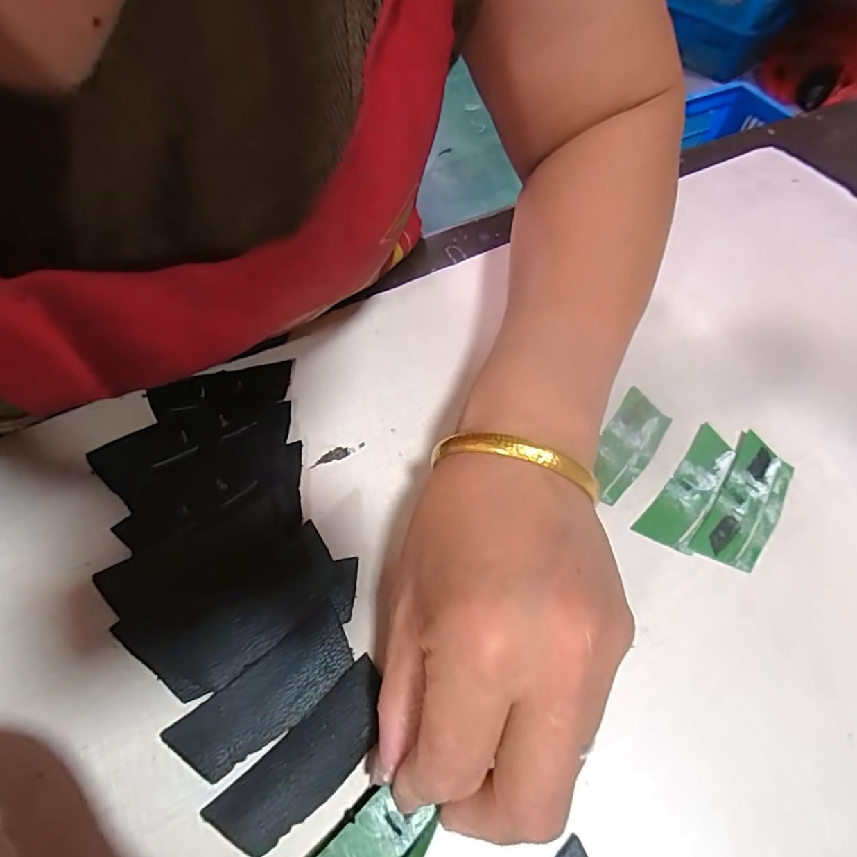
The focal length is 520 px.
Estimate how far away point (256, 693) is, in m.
0.193
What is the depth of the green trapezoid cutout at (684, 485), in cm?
25.3
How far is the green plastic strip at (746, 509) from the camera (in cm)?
24.8
